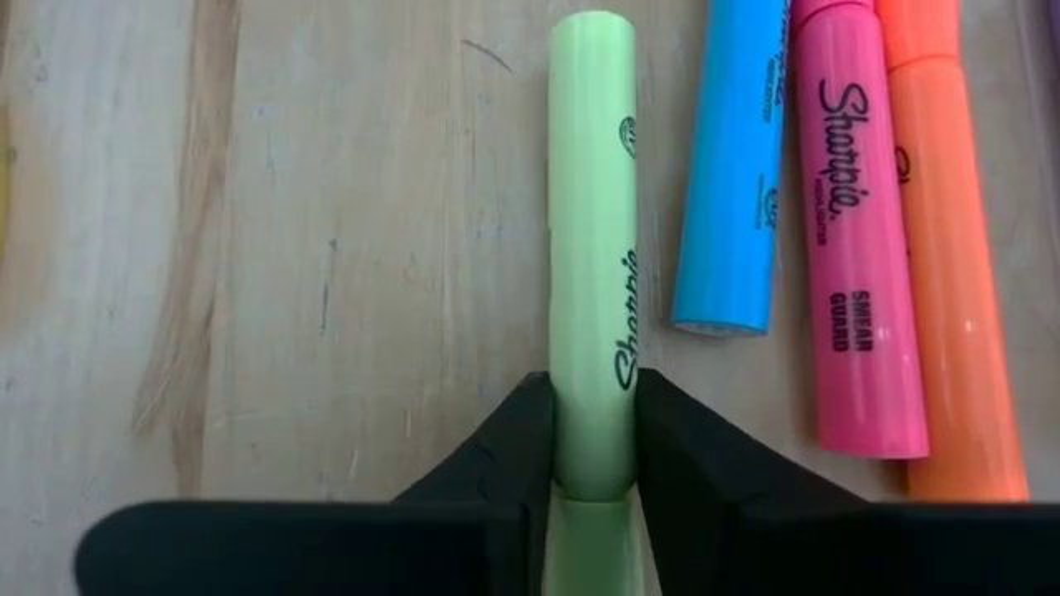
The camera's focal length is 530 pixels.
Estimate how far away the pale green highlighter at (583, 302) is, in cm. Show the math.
Actual size ≈ 1.5 cm
Endpoints: (550, 302), (636, 302)
Size in the image = 636 − 550 = 86 px
Distance = focal length × actual size / size in the image = 530 × 1.5 / 86 = 9.2 cm
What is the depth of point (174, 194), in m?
0.103
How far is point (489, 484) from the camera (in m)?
0.061
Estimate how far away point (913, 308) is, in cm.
10.1
